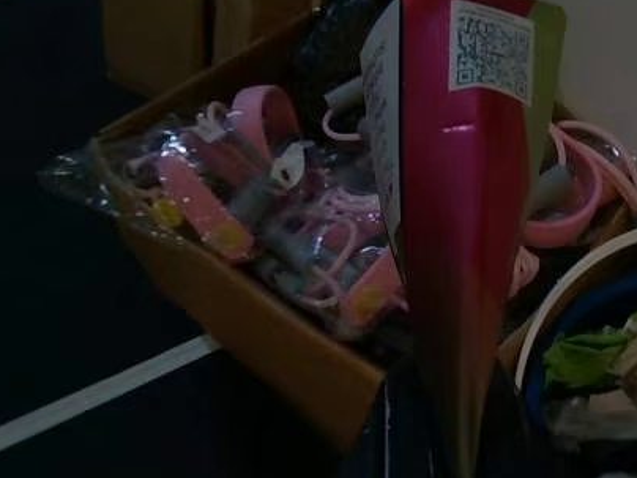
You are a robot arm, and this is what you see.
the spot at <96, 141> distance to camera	73 centimetres
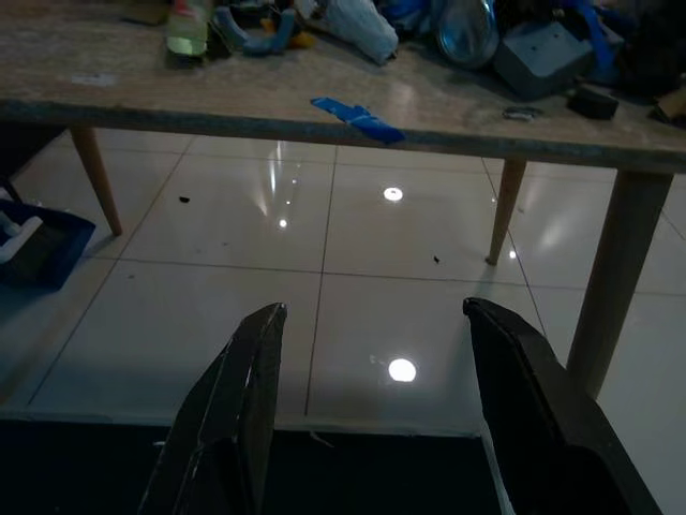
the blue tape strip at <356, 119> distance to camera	28 centimetres
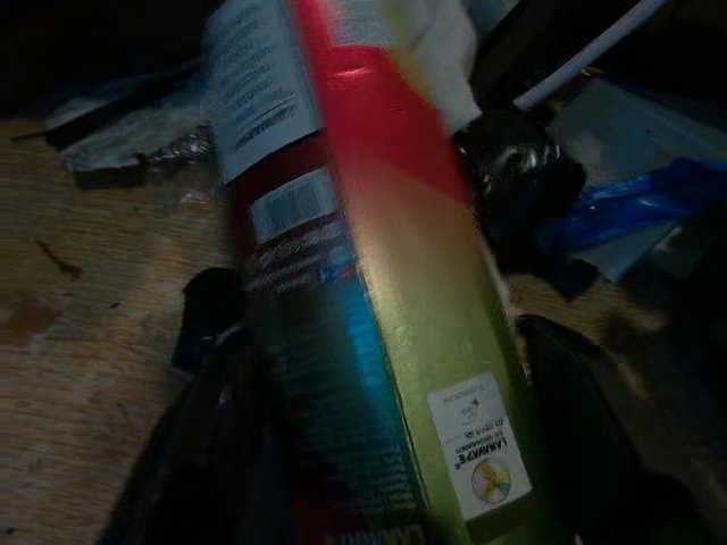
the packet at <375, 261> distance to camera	8 centimetres
